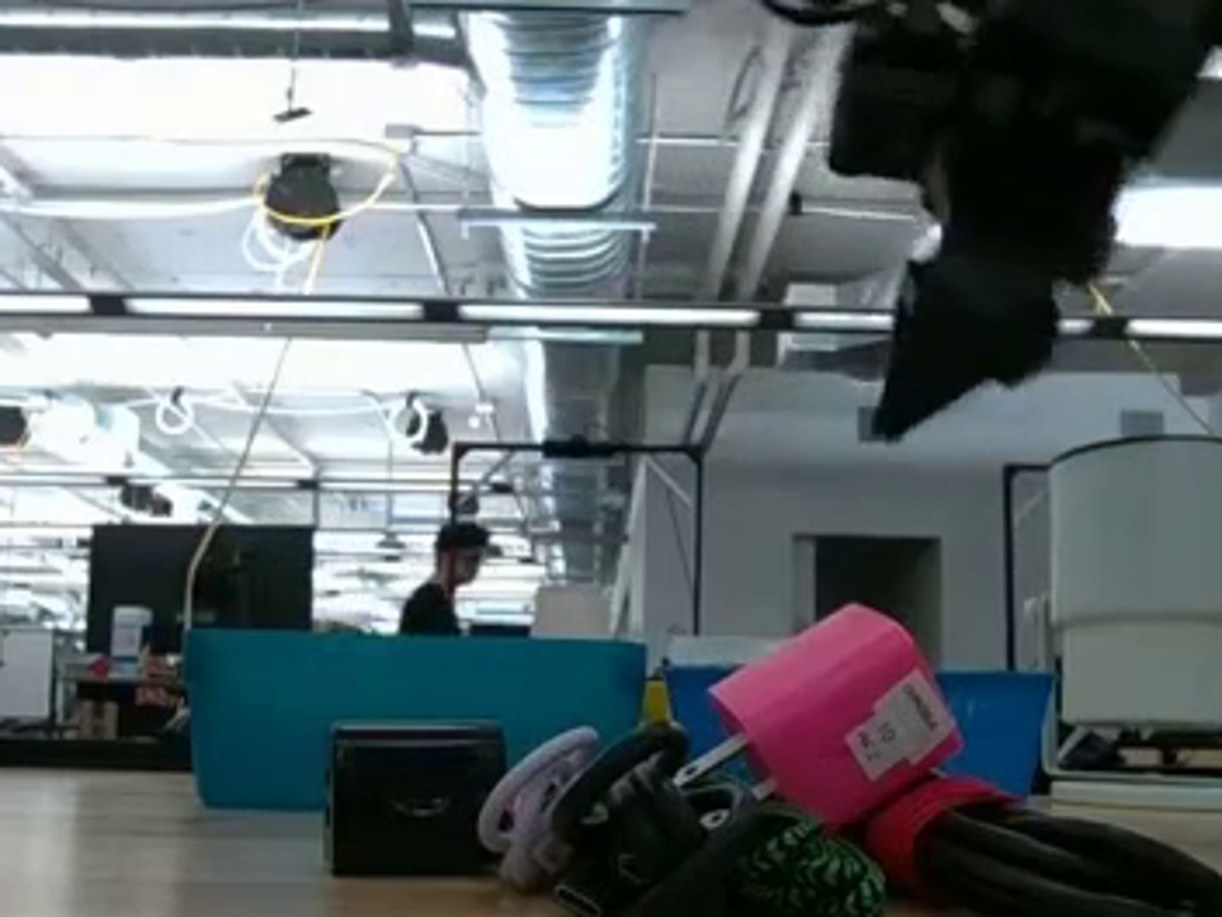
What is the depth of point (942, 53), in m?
0.377
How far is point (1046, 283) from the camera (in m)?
0.360
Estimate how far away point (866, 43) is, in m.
0.387
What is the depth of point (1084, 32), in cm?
30.8
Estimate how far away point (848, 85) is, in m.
0.393
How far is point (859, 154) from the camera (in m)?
0.425
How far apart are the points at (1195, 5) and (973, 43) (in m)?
0.119
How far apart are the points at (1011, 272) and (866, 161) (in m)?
0.099
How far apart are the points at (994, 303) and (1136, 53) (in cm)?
7.8
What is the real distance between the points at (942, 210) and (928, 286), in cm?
2.7
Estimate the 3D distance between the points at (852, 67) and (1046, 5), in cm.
9.3
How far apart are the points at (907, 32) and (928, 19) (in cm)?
0.9
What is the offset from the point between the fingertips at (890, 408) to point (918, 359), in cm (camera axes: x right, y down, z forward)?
0.3, -1.2, -2.1
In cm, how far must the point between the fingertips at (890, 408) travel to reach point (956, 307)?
3.9
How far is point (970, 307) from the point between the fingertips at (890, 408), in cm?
4.2
